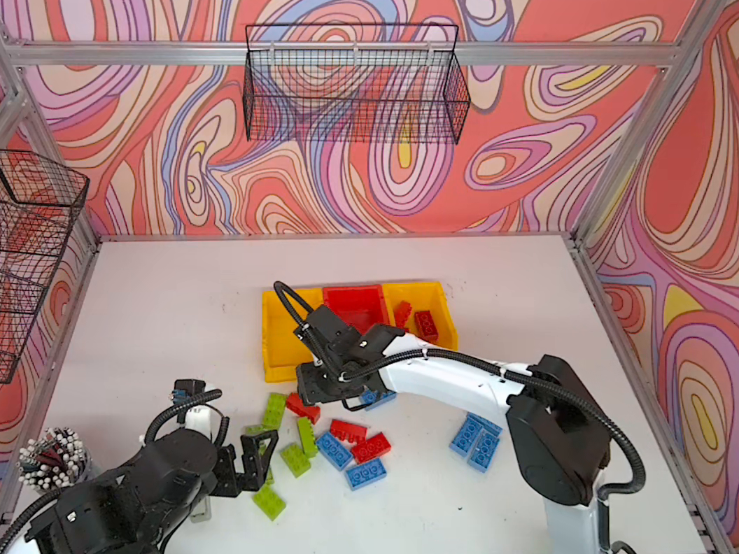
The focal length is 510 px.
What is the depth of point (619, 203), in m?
1.148
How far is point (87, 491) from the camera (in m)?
0.506
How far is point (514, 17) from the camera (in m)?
0.919
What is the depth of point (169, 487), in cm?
50.6
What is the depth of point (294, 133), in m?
1.090
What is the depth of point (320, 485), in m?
0.865
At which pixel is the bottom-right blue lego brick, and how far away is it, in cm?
(482, 454), 88.3 cm
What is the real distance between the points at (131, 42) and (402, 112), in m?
0.535
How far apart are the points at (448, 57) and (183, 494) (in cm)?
82.8
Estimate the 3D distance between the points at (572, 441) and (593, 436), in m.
0.038
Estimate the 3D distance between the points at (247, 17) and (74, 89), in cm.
36.7
